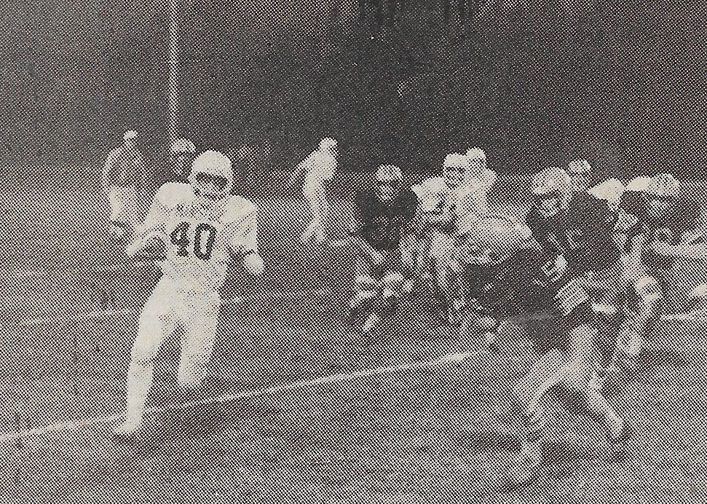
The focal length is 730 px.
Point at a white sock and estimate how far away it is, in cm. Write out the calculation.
Pixel: (137, 392)
Edge pixels: (132, 427), (142, 364)
Apparent size = sqrt((142 - 132)^2 + (427 - 364)^2) = 64 px
Actual size ≈ 36.4 cm
Depth = focal length * actual size / apparent size = 730 * 36.4 / 64 = 415.2 cm
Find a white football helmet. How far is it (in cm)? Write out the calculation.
Pixel: (211, 176)
Edge pixels: (210, 203), (212, 151)
Apparent size = sqrt((212 - 210)^2 + (203 - 151)^2) = 52 px
Actual size ≈ 29.6 cm
Depth = focal length * actual size / apparent size = 730 * 29.6 / 52 = 415.5 cm
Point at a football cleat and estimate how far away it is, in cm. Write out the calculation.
Pixel: (620, 443)
Edge pixels: (614, 461), (627, 422)
Apparent size = sqrt((627 - 614)^2 + (461 - 422)^2) = 41 px
Actual size ≈ 23.8 cm
Depth = focal length * actual size / apparent size = 730 * 23.8 / 41 = 423.8 cm
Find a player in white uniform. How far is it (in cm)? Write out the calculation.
Pixel: (189, 273)
Edge pixels: (128, 439), (222, 155)
Apparent size = sqrt((222 - 128)^2 + (439 - 155)^2) = 299 px
Actual size ≈ 170.0 cm
Depth = focal length * actual size / apparent size = 730 * 170.0 / 299 = 415.1 cm
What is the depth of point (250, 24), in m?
4.111
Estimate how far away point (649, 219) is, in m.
4.136
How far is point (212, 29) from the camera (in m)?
4.114
